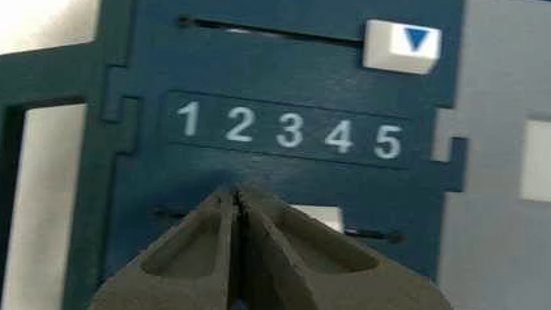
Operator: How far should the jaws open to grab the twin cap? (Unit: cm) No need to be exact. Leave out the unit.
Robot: 2
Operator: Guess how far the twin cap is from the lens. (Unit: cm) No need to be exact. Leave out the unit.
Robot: 15
